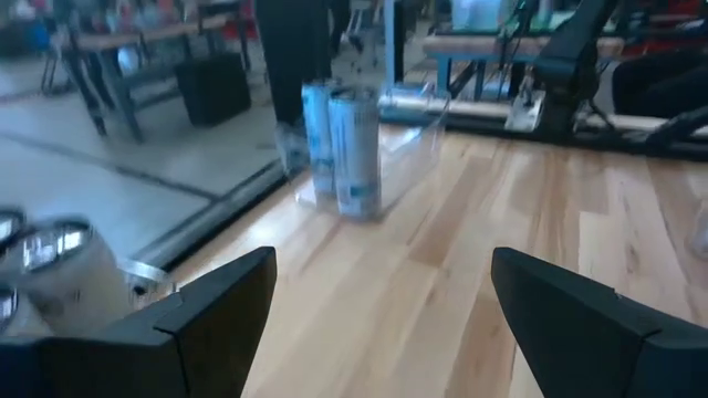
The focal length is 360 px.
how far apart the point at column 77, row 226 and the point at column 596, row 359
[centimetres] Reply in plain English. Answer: The distance from the point at column 77, row 226 to the point at column 596, row 359 is 26.7 cm.
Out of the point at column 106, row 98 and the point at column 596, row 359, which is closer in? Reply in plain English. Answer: Between the point at column 106, row 98 and the point at column 596, row 359, the one that comes first in depth is the point at column 596, row 359.
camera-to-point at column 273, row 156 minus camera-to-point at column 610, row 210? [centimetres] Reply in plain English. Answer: The distance from the camera to the point at column 273, row 156 exceeds that to the point at column 610, row 210 by 226.3 cm.
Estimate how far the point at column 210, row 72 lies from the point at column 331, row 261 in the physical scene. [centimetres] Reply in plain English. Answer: Straight-line distance, the point at column 331, row 261 to the point at column 210, row 72: 333.0 cm.
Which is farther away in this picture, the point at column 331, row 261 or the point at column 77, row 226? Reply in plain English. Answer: Comparing the point at column 77, row 226 and the point at column 331, row 261, the more distant object is the point at column 331, row 261.
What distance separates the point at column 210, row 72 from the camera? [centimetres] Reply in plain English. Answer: Along the camera's viewing axis, the point at column 210, row 72 is 322.1 cm out.
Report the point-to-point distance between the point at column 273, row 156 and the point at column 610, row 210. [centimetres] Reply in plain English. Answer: distance from the point at column 273, row 156 to the point at column 610, row 210 is roughly 248.0 cm
